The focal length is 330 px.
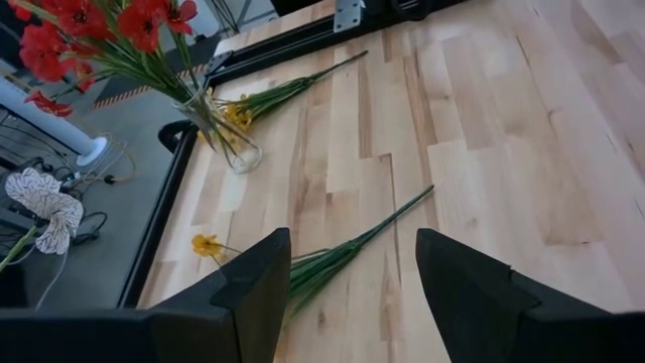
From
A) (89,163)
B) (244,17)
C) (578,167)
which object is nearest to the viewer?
(578,167)

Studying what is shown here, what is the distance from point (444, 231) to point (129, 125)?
292.9 centimetres

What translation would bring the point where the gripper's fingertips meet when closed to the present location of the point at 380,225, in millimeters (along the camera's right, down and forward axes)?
(51, 26, 251)

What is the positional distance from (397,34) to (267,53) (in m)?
0.256

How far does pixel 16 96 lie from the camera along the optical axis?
210.4 centimetres

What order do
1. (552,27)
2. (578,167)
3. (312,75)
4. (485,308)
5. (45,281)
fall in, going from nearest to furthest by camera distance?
1. (485,308)
2. (578,167)
3. (552,27)
4. (312,75)
5. (45,281)

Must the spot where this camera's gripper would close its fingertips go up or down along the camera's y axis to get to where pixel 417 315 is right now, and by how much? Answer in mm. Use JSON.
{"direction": "down", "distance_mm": 102}

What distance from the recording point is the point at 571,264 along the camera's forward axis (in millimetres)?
275

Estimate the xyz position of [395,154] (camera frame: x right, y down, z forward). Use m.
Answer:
(0.088, -0.037, 0.411)

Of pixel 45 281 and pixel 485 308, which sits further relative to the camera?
pixel 45 281

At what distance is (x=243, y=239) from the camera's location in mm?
432

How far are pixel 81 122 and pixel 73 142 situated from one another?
73.6 centimetres

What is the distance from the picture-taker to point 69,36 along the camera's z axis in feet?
0.846

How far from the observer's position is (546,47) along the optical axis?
40.9 cm

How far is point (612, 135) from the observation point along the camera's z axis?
320 millimetres

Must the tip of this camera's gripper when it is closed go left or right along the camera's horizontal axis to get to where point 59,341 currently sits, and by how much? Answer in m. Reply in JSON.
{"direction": "left", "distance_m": 0.040}

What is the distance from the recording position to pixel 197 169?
1.820 ft

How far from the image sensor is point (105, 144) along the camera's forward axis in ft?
8.505

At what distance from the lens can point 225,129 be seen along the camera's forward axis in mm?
464

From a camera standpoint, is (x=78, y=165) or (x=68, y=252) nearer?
(x=68, y=252)

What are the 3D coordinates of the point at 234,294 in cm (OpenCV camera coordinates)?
(-1.8, 2.2, 6.4)

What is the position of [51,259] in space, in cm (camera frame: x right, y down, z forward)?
(-172.2, 47.6, 203.4)

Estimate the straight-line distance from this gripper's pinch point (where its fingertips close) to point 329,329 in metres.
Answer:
0.250

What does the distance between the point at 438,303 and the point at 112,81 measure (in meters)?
4.068

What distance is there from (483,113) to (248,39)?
1.788ft

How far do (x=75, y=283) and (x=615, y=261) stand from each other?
91.95 inches

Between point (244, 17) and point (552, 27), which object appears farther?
point (244, 17)
